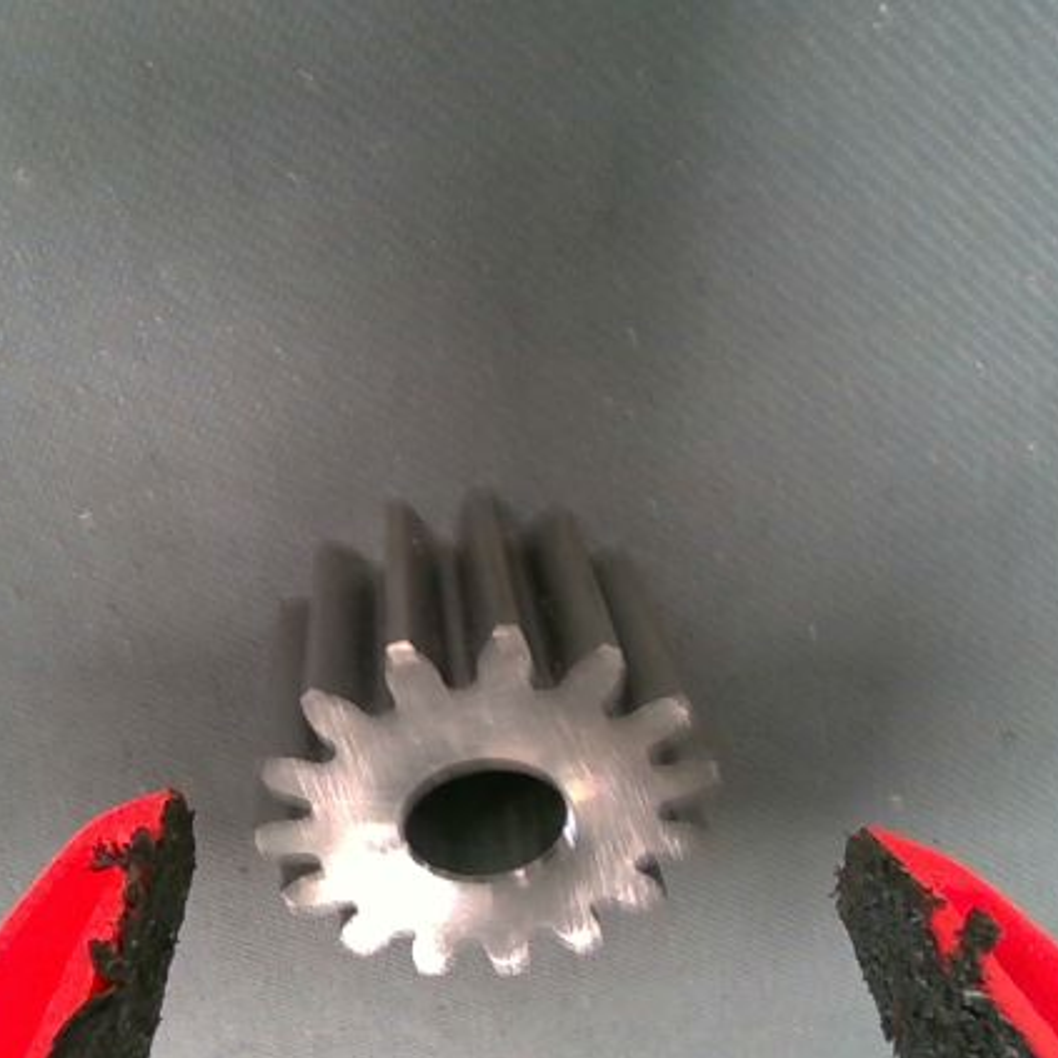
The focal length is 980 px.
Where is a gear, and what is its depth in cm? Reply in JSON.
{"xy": [481, 801], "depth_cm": 8.7}
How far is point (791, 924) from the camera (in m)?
0.14
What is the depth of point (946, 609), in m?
0.11
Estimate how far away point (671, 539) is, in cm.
9.9
